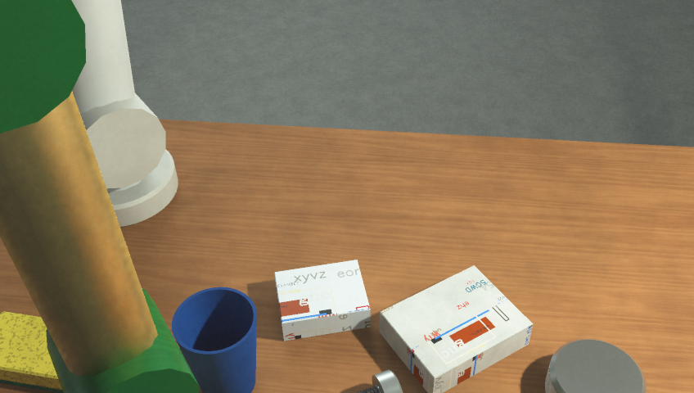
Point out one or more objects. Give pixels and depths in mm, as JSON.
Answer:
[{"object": "box", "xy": [454, 330], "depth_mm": 712}]

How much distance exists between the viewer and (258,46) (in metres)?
2.686

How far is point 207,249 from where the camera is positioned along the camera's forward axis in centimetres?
84.9

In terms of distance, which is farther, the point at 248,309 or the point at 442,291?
the point at 442,291

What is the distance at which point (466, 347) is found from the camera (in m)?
0.696

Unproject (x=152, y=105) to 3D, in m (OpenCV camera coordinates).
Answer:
(-0.636, -0.299, 2.422)

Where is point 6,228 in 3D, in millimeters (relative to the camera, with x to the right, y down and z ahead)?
(-179, 17, 389)

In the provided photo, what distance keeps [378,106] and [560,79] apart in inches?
24.60

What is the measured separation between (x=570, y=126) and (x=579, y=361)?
170.7cm

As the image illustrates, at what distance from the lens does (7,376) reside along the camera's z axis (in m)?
0.706

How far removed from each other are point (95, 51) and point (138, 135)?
0.107 m

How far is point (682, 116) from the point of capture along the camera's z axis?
7.554 feet

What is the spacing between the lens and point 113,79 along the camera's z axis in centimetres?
79.0

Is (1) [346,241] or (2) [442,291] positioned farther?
(1) [346,241]

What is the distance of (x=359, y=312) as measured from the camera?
29.12 inches

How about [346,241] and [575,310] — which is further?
[346,241]

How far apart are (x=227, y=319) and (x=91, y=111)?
28.1 centimetres

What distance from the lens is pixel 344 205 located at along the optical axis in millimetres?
899
